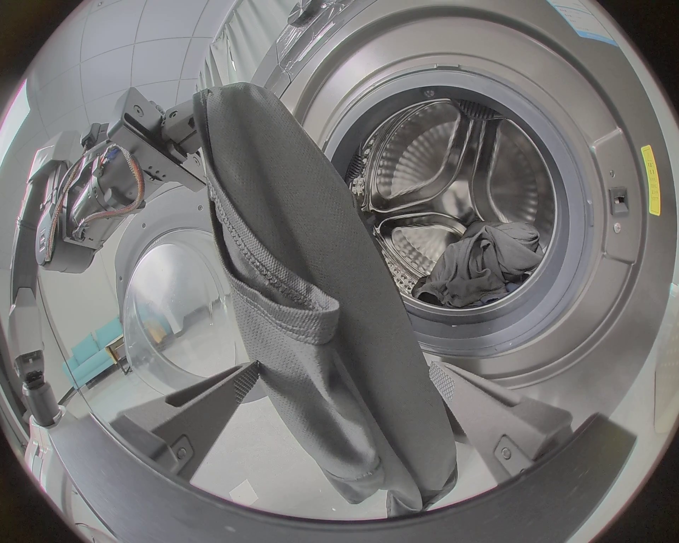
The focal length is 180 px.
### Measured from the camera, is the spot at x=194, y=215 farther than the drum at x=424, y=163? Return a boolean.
False

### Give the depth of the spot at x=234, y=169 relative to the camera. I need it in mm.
About 81 mm

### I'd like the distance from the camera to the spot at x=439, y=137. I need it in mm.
About 325 mm

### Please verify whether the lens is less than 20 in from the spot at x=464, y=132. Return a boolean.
True

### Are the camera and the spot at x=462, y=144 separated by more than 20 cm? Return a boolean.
True

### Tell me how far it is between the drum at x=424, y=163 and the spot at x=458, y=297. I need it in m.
About 0.323 m

